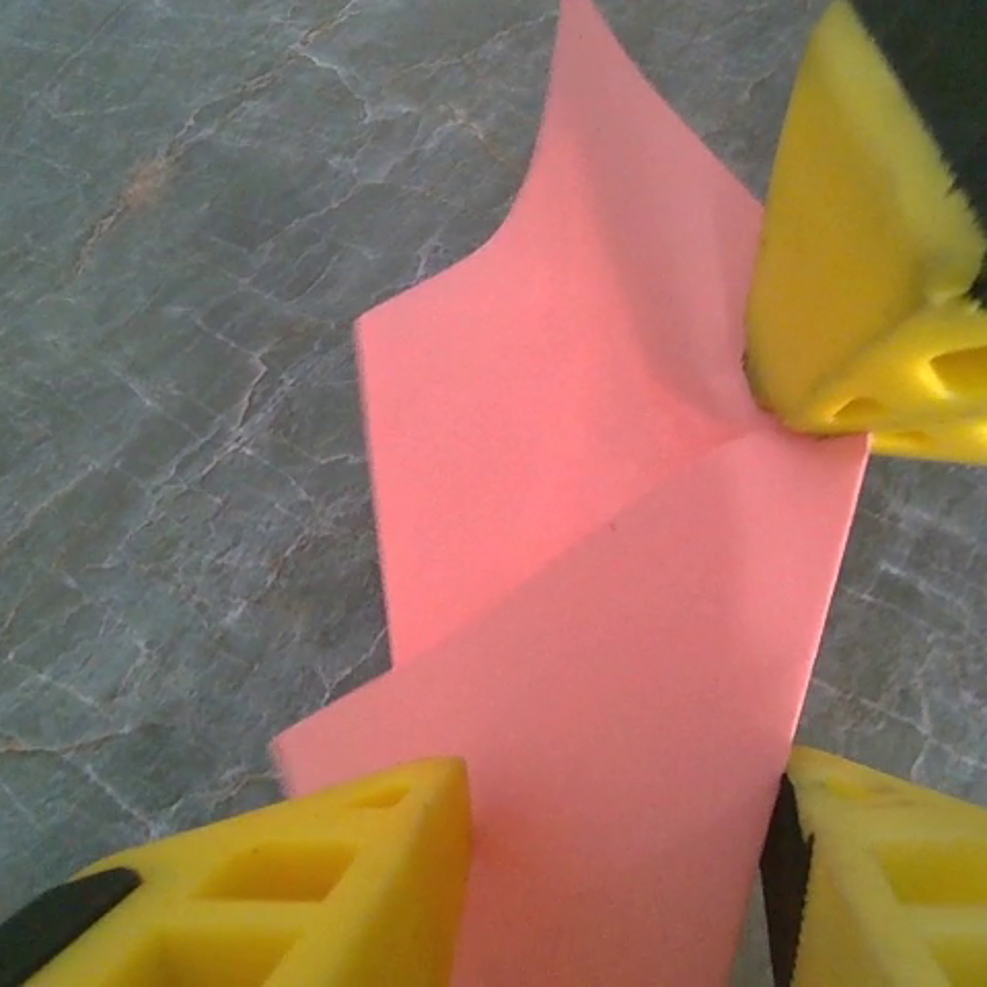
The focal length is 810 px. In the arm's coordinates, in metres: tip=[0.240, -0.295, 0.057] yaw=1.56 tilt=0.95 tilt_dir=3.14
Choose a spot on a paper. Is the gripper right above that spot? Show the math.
Paper: pixel (568, 494)
Spot straight below the gripper: (616, 835)
Gap right in the image ≈ -0.010 m
Gap up in the image ≈ 0.064 m
Image right, in the arm's axes = (cos(yaw), sin(yaw)) = (cos(1.56), sin(1.56)) = (0.011, 1.000)
Image up, in the arm's axes = (-sin(yaw), cos(yaw)) = (-1.000, 0.011)
Move = gap right * image right + gap up * image up = -0.010 * (0.011, 1.000) + 0.064 * (-1.000, 0.011) = (-0.064, -0.009) m
New position = tip + move = (0.240, -0.295) + (-0.064, -0.009) = (0.176, -0.304) m
Distance to move = sqrt((-0.064)^2 + (-0.009)^2) = 0.065 m
Lined up (within 0.02 m)? 0.065 >= 0.02, so no
